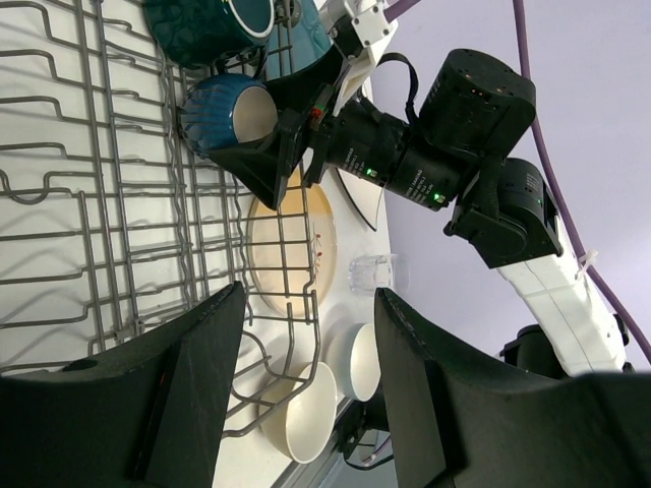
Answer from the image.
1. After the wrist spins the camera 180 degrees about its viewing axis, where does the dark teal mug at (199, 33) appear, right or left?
Right.
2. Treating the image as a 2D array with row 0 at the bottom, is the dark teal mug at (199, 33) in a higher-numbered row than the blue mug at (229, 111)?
Yes.
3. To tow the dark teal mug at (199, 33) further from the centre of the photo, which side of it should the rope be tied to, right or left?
Left.
